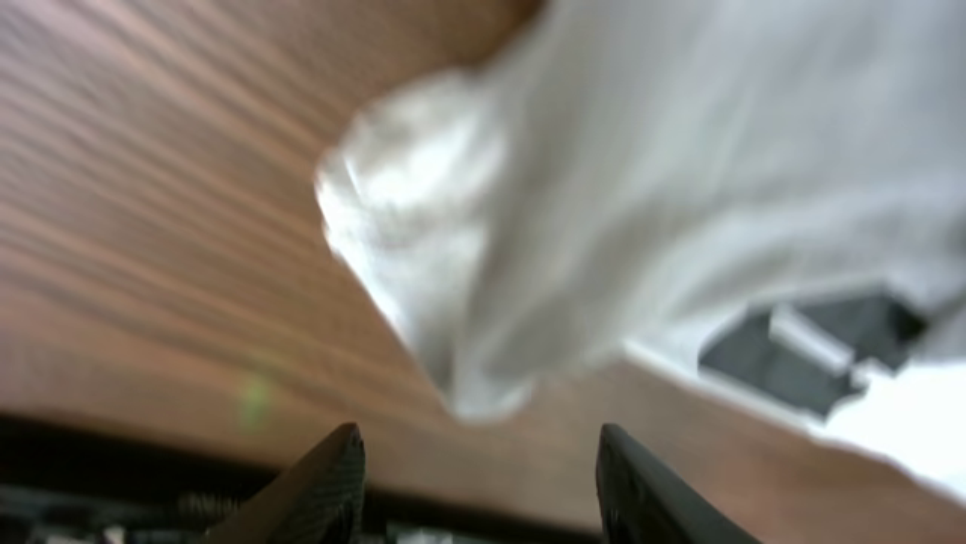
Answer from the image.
the white fabric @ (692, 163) vertical alignment error from the gripper's centerline, hand camera: 4.7 cm up.
gripper approach distance the white fabric: 3.4 cm.
the white fabric left-right offset from the gripper axis: 4.6 cm to the right.
